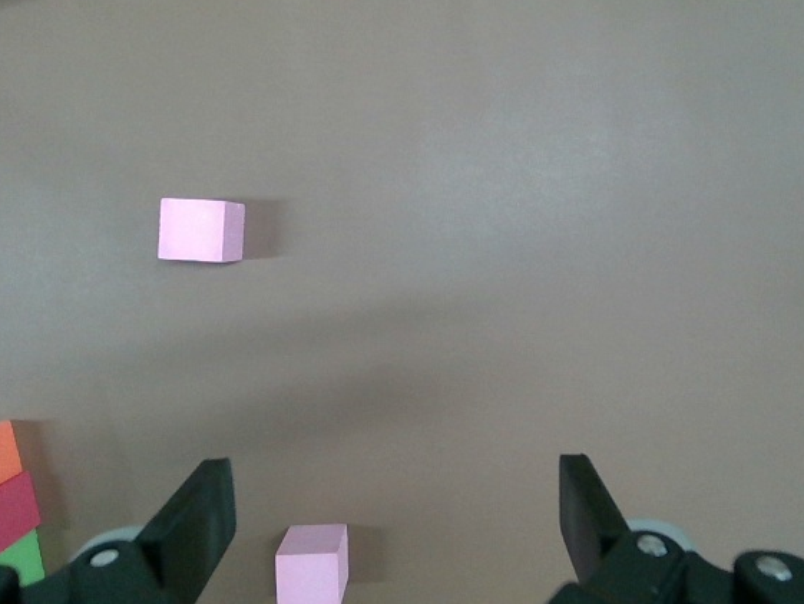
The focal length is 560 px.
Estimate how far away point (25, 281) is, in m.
0.595
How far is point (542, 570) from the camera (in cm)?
60.0
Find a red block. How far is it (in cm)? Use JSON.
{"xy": [6, 514], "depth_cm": 56.3}
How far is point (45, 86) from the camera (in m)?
0.587
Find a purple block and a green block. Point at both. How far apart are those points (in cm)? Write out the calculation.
Purple block: pixel (199, 230), depth ≈ 52.9 cm
Green block: pixel (22, 554), depth ≈ 59.2 cm
Difference in the image plane ≈ 40.9 cm
Depth difference = 59.2 − 52.9 = 6.3 cm
Distance = √(difference in the image plane² + depth difference²) = √(40.9² + 6.3²) = 41.4 cm
